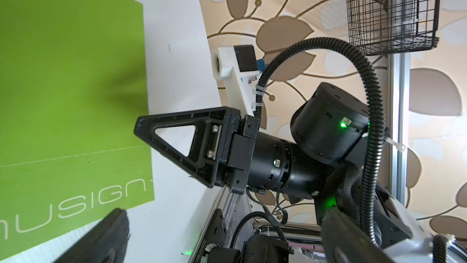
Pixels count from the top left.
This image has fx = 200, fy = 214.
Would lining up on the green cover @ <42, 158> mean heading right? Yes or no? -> no
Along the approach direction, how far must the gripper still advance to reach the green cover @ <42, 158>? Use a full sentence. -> Only counting the approach direction, the green cover @ <42, 158> is forward of the fingertip plane by 6.4cm.
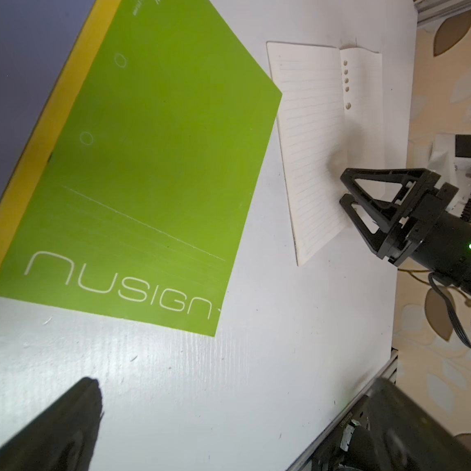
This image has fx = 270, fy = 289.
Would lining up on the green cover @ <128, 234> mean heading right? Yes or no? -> no
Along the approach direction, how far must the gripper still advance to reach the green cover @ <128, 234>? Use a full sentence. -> Only counting the approach direction, the green cover @ <128, 234> is forward of the fingertip plane by 8.8cm.
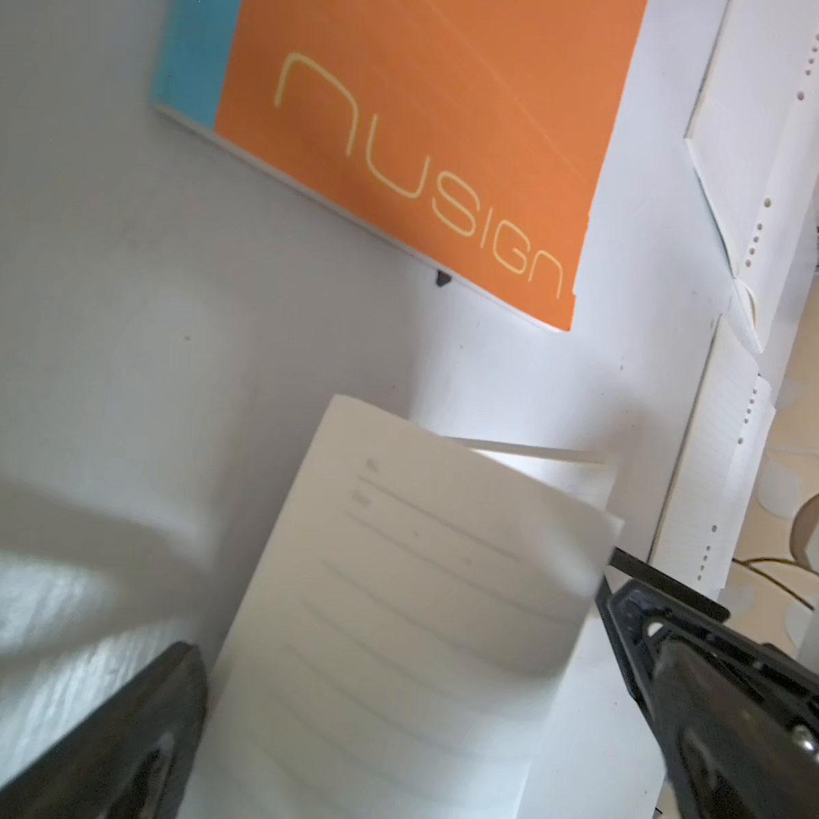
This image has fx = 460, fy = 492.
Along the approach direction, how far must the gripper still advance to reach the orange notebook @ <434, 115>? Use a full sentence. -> Only counting the approach direction, the orange notebook @ <434, 115> is forward of the fingertip plane by 8.2cm.
